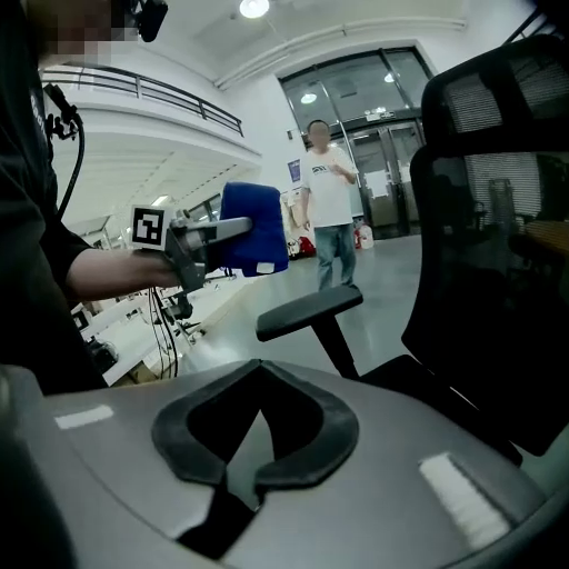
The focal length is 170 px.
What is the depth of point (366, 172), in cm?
286.1
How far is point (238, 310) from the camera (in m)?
2.32
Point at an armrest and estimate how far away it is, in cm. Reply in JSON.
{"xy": [302, 312], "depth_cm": 33.6}
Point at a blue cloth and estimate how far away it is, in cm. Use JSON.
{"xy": [256, 202], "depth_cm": 25.8}
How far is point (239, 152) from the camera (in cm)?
273.4
